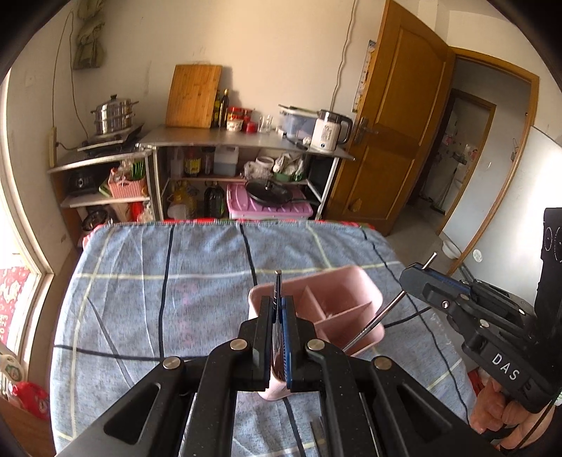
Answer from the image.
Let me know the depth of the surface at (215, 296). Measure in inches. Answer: 13.6 in
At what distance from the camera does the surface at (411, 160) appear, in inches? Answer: 54.9 in
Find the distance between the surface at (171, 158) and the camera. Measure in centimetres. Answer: 119.0 cm
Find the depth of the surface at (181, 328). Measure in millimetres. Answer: 289 mm
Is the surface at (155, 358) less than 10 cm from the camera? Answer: no
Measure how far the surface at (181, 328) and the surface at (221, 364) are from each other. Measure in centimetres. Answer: 26.6 cm
